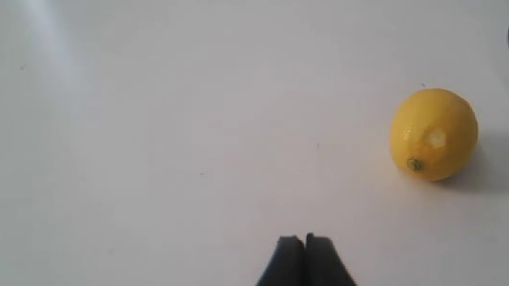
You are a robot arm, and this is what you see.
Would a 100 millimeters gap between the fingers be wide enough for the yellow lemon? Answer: yes
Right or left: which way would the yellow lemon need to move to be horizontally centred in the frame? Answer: left
